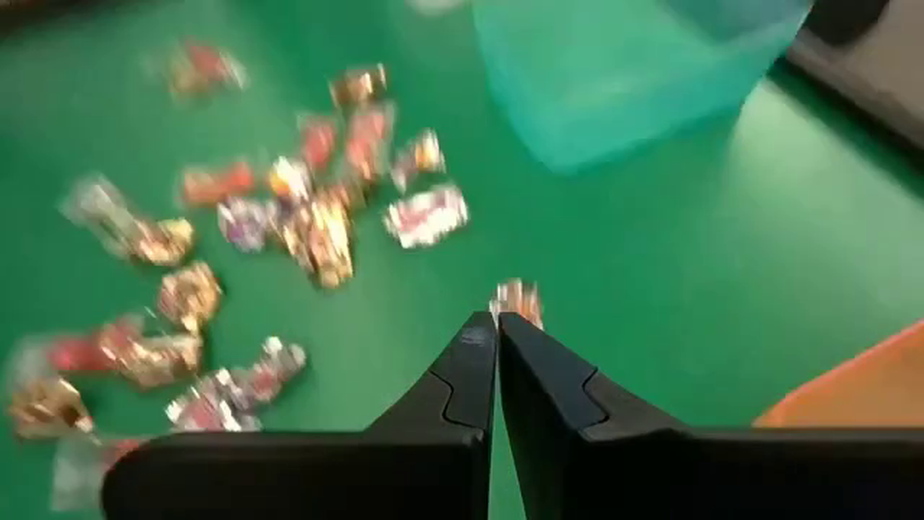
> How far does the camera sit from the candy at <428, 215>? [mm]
roughly 303 mm
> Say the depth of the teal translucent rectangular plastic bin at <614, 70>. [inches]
roughly 14.3 in
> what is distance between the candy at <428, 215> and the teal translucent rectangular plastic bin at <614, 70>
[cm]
roughly 19.3 cm
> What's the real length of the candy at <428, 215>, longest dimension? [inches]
roughly 2.0 in
